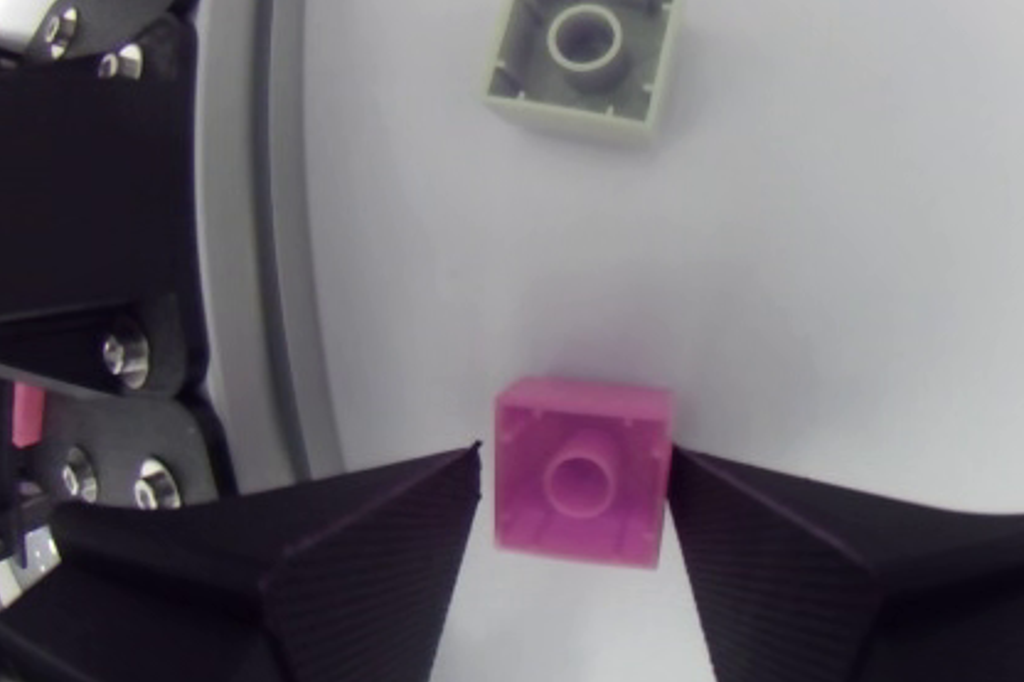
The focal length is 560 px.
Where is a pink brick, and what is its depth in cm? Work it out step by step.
Position in the image: (584, 471)
Opposite edges: (494, 463), (668, 480)
Apparent span = √((668 - 494)² + (480 - 463)²) = 175 px
Actual span ≈ 3.7 cm
Distance = focal length × actual span / apparent span = 560 × 3.7 / 175 = 11.8 cm
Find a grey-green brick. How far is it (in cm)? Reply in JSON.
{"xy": [584, 43], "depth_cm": 9.7}
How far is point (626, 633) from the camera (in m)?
0.123
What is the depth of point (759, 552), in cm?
7.7
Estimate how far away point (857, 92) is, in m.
0.103
